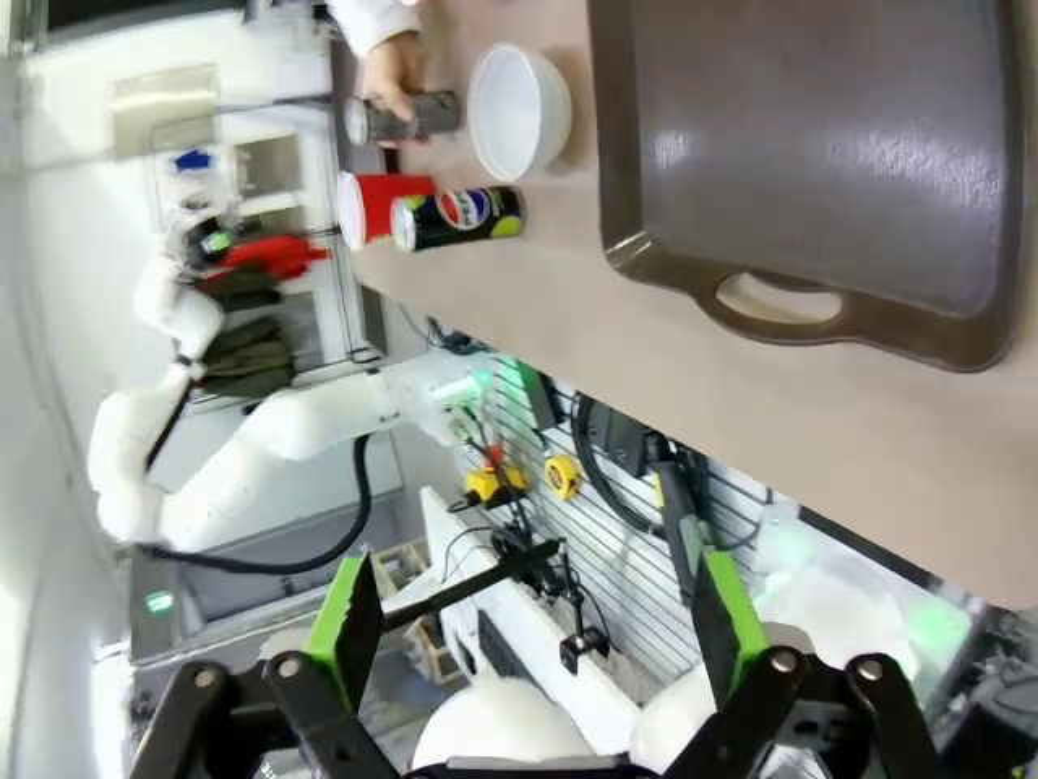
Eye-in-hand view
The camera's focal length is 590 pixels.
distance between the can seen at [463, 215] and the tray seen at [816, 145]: 32.4 cm.
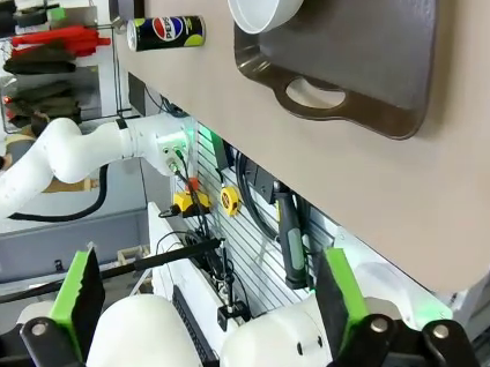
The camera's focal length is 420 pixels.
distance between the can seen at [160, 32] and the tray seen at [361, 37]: 35.0 cm.
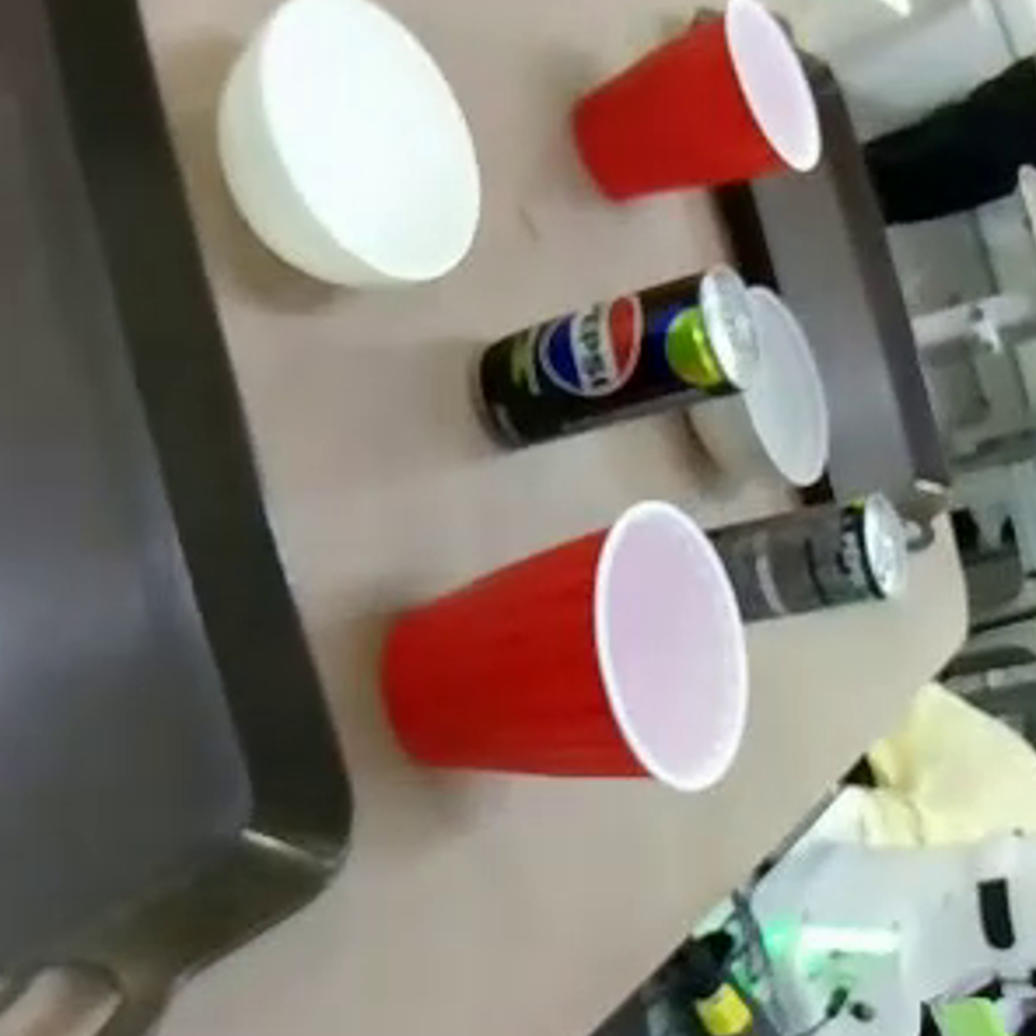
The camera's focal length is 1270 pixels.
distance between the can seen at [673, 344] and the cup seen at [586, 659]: 14.8 cm.
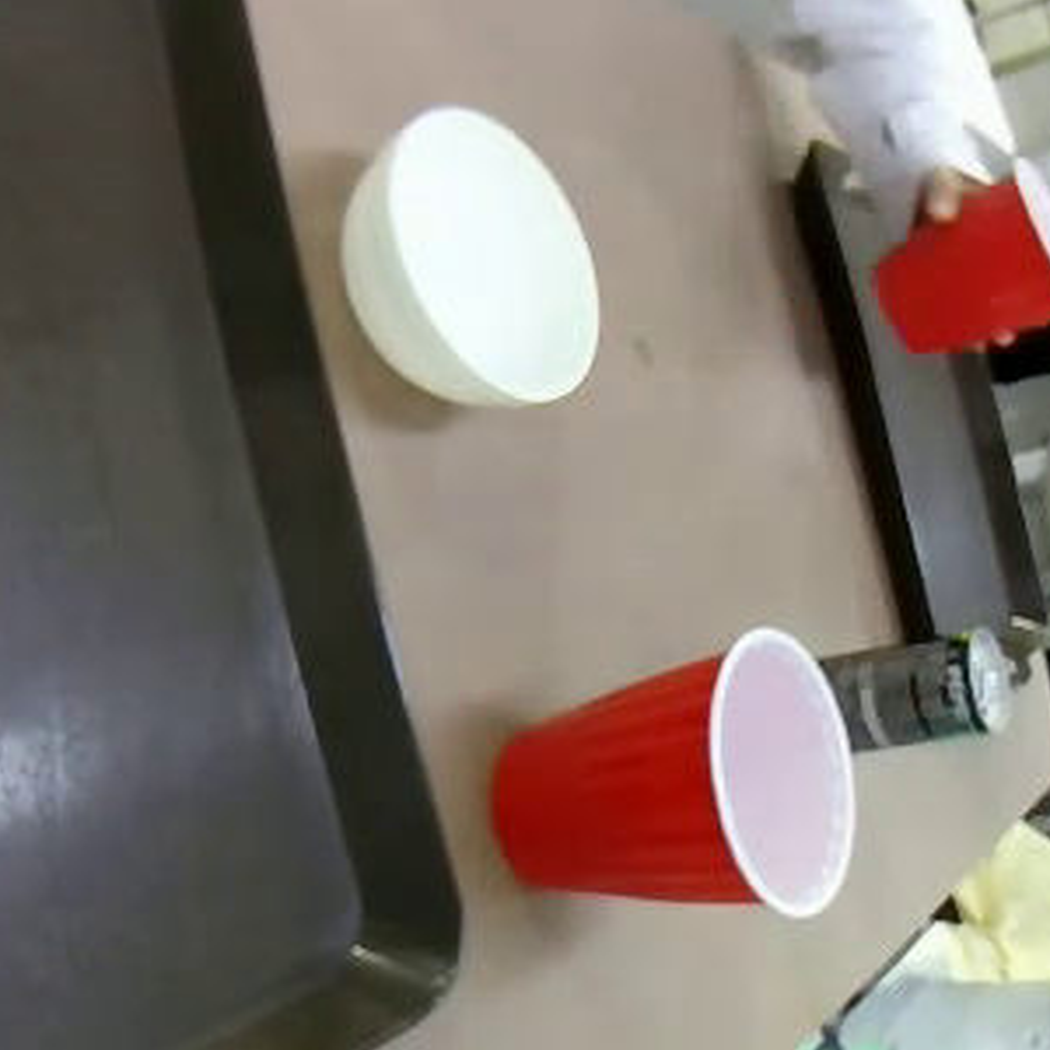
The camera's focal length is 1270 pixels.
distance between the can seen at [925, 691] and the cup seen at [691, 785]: 23.3 cm.
